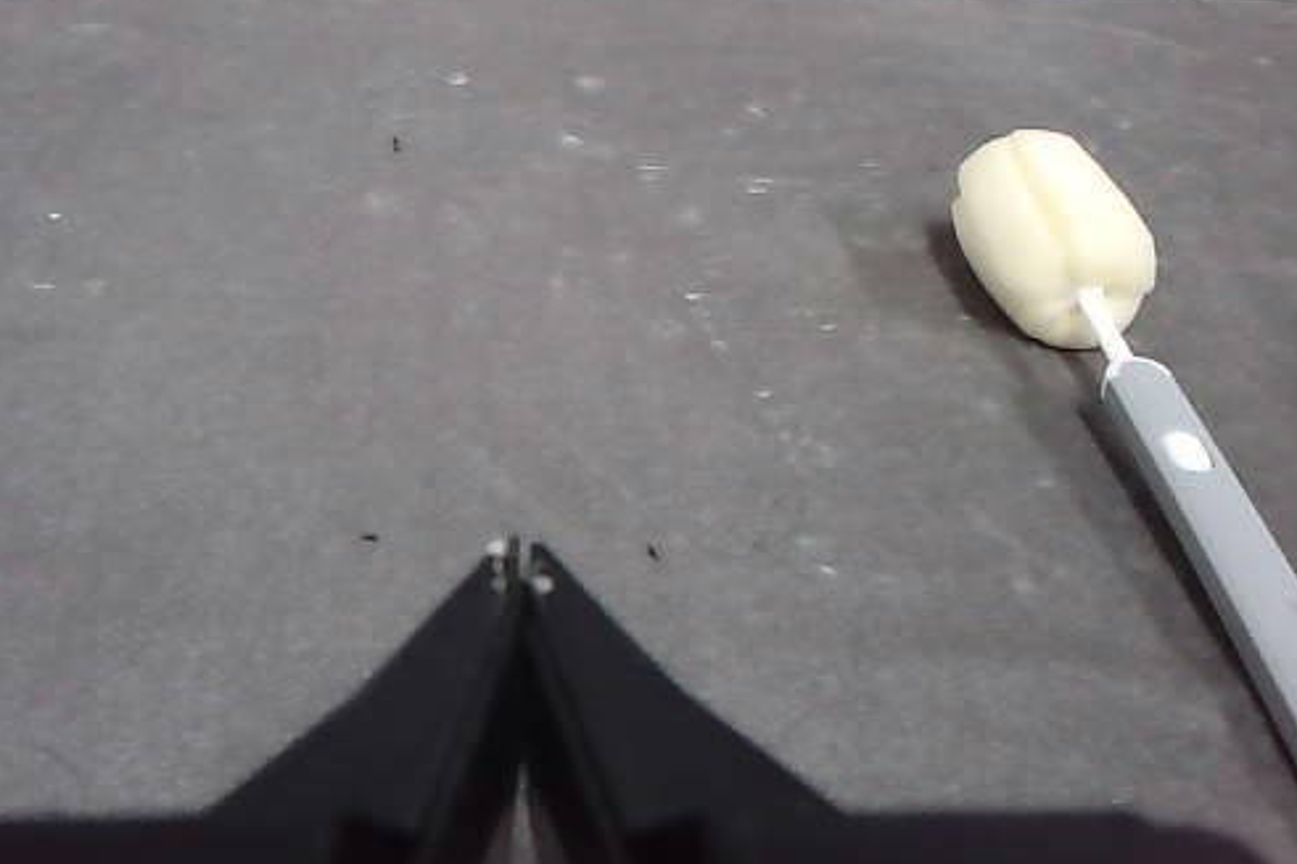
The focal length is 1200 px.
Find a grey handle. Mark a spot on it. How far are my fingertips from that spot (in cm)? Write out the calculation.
Where the fingertips would meet: at (529, 630), depth: about 12.3 cm
Grey handle: at (1282, 638), depth: about 27.6 cm
Ahead = object depth - fingertip depth = 27.6 - 12.3 = 15.3 cm
Right of the fingertips: about 17.4 cm
Down from the fingertips: about 3.8 cm
Straight-line distance = sqrt(ahead^2 + right^2 + down^2) = sqrt(15.3^2 + 17.4^2 + 3.8^2) = 23.5 cm
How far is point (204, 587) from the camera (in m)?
0.286
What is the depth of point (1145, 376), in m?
0.351
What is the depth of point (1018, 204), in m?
0.399
